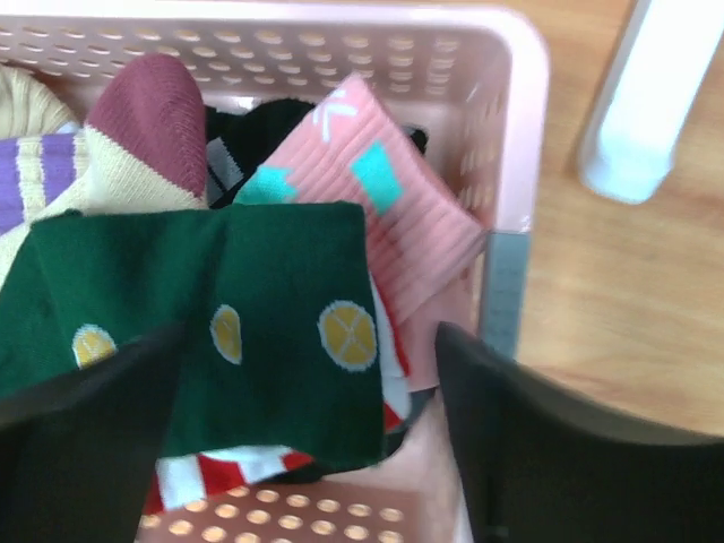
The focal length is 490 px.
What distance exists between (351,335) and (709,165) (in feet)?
0.627

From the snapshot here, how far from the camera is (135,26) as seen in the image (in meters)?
0.159

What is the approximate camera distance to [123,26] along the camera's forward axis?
0.160 metres

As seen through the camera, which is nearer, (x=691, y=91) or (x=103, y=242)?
(x=103, y=242)

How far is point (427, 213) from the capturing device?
0.524ft

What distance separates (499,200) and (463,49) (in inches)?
2.11

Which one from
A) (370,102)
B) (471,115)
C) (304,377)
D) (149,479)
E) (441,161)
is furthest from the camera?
(441,161)

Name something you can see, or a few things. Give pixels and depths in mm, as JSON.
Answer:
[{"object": "green sock", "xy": [225, 294], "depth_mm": 145}, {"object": "pink basket", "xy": [518, 112], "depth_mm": 148}]

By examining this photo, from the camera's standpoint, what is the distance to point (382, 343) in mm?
161

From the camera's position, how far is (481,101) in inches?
7.28

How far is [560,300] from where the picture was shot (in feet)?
0.769

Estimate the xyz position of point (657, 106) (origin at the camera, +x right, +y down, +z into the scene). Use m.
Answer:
(0.119, -0.066, 0.203)

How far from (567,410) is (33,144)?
0.210 m

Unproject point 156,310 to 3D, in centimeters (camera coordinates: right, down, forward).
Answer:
(-6.4, 1.2, 14.6)

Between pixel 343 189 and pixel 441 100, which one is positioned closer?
pixel 343 189

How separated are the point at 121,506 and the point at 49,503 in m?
0.029

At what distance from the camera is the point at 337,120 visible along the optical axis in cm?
17.0

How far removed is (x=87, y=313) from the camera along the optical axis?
143mm
